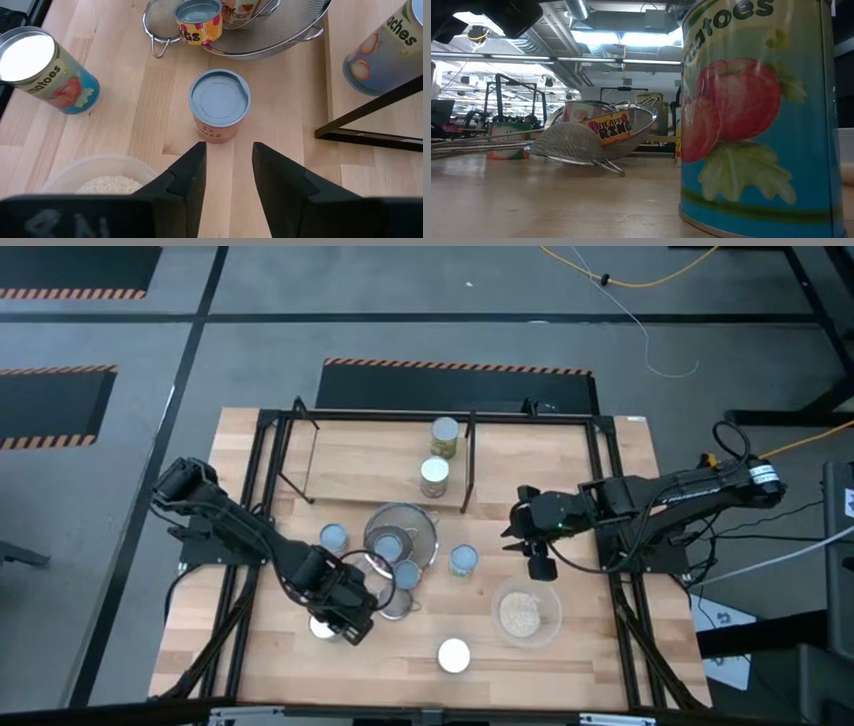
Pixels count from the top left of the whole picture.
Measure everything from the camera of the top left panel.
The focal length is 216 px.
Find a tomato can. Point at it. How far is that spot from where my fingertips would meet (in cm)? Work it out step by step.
Where the fingertips would meet: at (233, 156), depth ≈ 10.9 cm
Tomato can: at (46, 69), depth ≈ 21.7 cm
Forward = object depth - fingertip depth = 21.7 - 10.9 = 10.8 cm
Right of the fingertips ≈ -18.0 cm
Down from the fingertips ≈ -7.0 cm
Total distance = sqrt(forward^2 + right^2 + down^2) = sqrt(10.8^2 + (-18.0)^2 + (-7.0)^2) = 22.1 cm
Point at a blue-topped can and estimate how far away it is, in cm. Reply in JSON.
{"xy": [220, 106], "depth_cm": 22.1}
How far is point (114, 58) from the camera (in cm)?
33.0
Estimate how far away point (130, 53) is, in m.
0.334
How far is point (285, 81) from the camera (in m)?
0.320
